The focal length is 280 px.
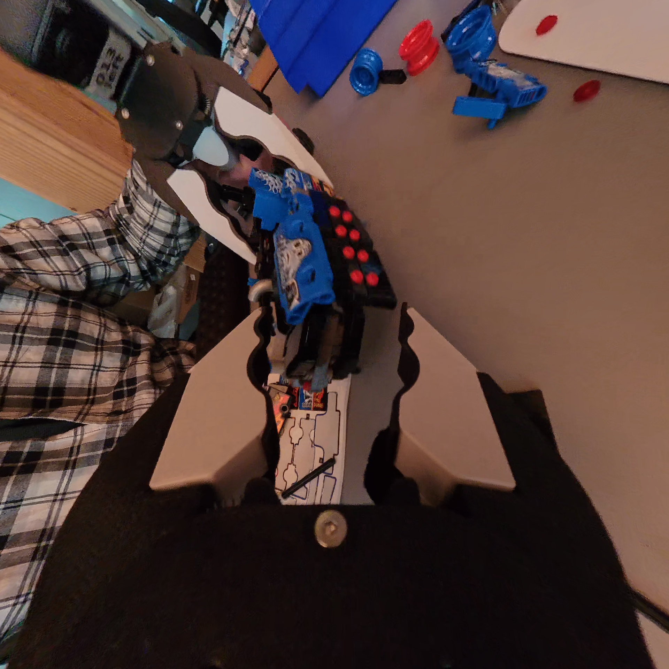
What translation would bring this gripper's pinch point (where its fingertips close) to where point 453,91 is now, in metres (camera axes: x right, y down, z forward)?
(0.095, -0.180, 0.072)

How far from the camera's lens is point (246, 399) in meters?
0.079

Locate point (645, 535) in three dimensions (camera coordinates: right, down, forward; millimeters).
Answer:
(109, 71, 99)

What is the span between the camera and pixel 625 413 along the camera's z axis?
0.111 meters

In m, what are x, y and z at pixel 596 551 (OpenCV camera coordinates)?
(0.047, 0.039, 0.050)

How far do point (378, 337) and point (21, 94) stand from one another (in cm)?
76.1

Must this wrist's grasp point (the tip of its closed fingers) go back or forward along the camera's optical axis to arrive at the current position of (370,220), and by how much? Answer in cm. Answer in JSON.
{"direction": "forward", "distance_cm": 9.2}

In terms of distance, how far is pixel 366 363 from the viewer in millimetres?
202

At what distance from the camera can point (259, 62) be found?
557mm

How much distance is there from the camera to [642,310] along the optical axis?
0.381 feet

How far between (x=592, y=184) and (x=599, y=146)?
0.072 feet

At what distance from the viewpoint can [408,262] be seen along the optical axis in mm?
203

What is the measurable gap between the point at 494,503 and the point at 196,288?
2.723m

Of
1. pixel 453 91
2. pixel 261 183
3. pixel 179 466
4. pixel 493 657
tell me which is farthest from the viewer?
pixel 453 91

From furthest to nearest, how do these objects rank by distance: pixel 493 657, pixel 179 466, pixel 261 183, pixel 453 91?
pixel 453 91 → pixel 261 183 → pixel 179 466 → pixel 493 657

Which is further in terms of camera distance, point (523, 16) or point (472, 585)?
point (523, 16)

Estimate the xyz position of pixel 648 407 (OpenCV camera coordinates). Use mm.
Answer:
(120, 28, 107)

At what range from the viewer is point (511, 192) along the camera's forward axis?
168mm

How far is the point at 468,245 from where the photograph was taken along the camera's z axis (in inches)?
6.96

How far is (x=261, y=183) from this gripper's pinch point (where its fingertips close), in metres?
0.104

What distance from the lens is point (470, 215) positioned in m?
0.181

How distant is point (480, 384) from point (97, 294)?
51.8cm

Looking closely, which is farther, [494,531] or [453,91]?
[453,91]

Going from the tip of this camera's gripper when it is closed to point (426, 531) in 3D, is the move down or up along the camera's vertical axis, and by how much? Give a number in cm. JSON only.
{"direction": "down", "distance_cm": 4.9}

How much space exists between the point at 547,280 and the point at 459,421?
113 mm

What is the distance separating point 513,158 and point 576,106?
0.117ft

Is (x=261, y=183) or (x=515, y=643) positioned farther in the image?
(x=261, y=183)
